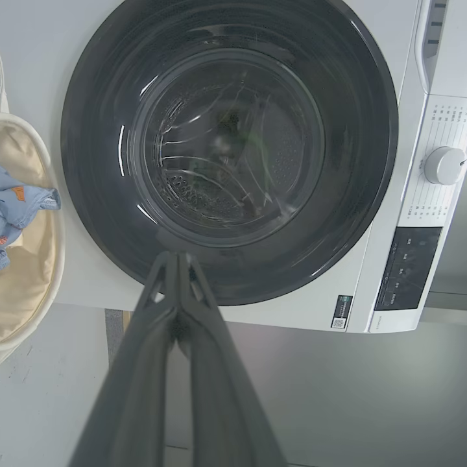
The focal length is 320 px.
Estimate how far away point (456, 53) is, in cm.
37.7
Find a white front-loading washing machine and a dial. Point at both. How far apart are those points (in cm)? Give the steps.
White front-loading washing machine: pixel (255, 124), depth ≈ 49.7 cm
Dial: pixel (445, 163), depth ≈ 40.0 cm
Gap in the image plane ≈ 24.2 cm
Depth gap = 49.7 − 40.0 = 9.7 cm
Total distance = √(gap in the image plane² + depth gap²) = √(24.2² + 9.7²) = 26.1 cm
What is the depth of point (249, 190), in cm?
51.9
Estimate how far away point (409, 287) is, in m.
0.49
